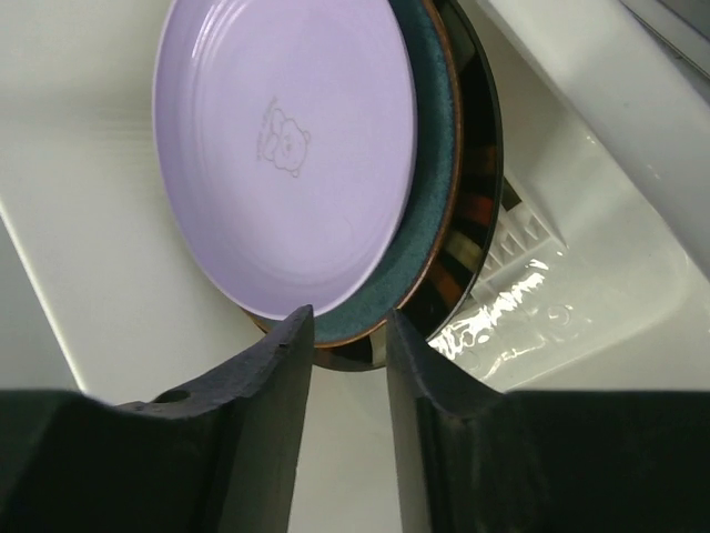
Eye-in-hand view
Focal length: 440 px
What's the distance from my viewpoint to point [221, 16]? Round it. It's about 25 cm away.
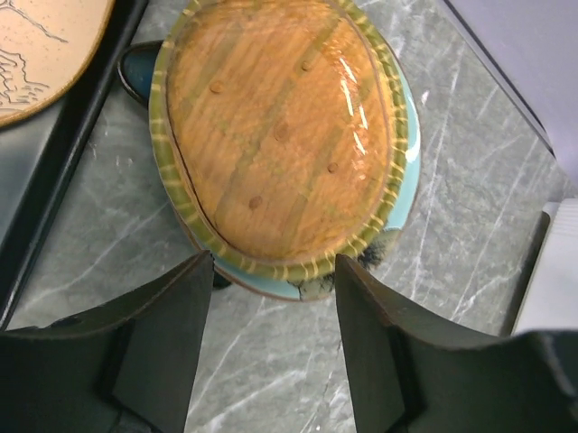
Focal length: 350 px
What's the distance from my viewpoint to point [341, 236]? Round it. It's about 24 cm away.
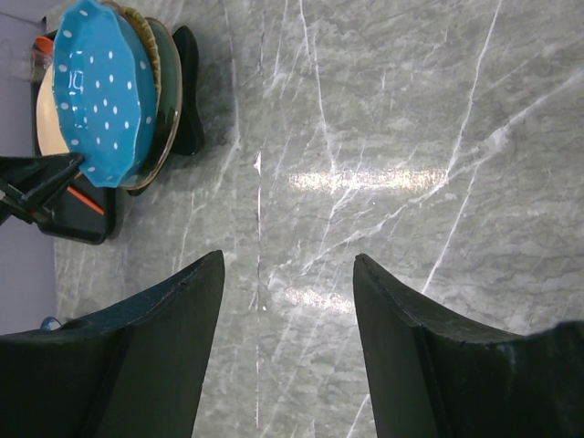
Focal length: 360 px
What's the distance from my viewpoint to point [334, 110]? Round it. It's about 34 cm away.
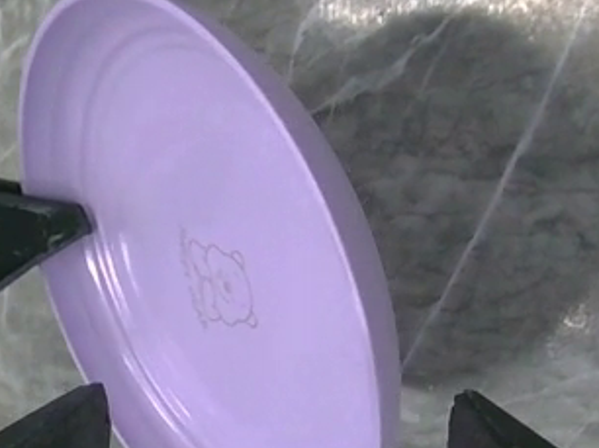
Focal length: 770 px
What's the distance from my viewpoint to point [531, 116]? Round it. It's about 29 cm away.
